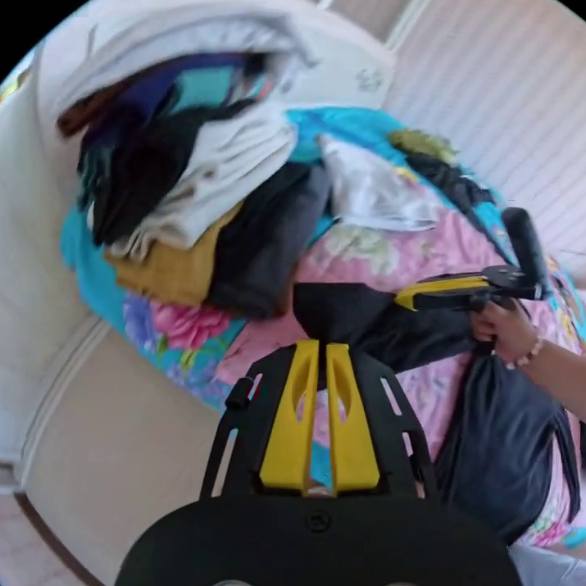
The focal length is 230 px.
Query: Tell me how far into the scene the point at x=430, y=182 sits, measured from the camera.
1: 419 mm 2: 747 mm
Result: 2: 747 mm
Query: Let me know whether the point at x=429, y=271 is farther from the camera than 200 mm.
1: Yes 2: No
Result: 1: Yes
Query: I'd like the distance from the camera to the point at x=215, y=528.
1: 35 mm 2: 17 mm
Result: 1: 35 mm
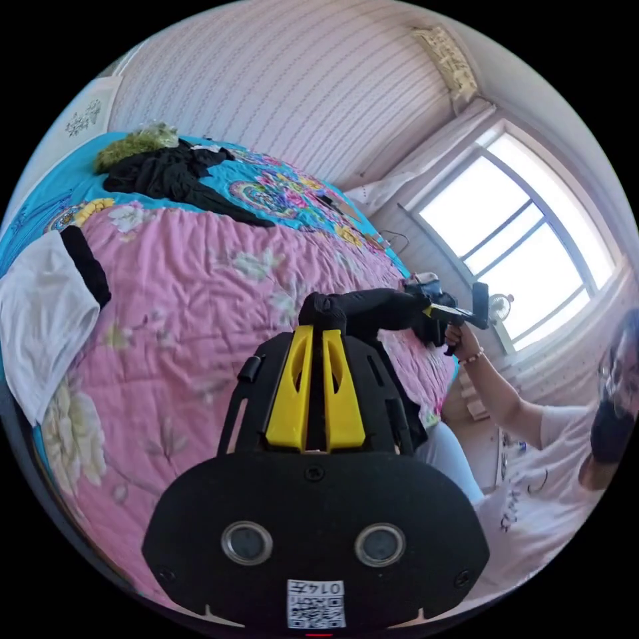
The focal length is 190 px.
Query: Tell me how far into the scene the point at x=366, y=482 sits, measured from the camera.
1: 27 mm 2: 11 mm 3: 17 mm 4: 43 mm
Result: 4: 43 mm
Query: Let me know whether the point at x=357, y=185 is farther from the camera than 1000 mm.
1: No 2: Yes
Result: 2: Yes
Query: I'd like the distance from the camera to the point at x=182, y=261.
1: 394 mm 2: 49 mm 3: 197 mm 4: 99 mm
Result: 1: 394 mm
